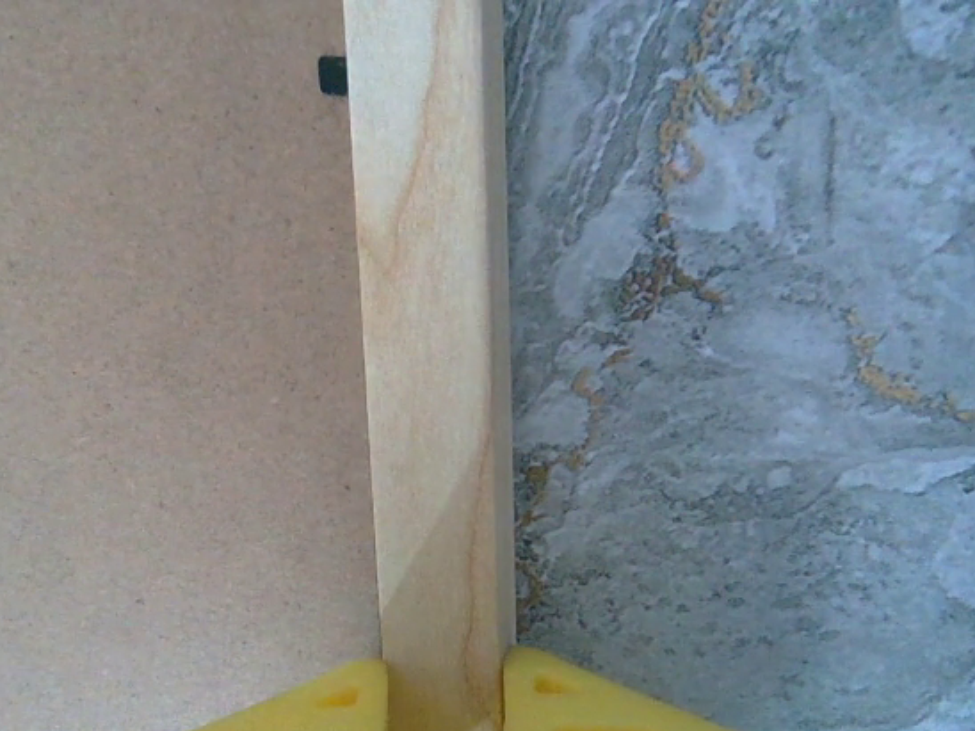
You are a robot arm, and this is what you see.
**Figure out the distance from the fingertips to the backing board at column 96, row 356. [millimeters] Roughly is fine. Format: JSON**
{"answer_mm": 72}

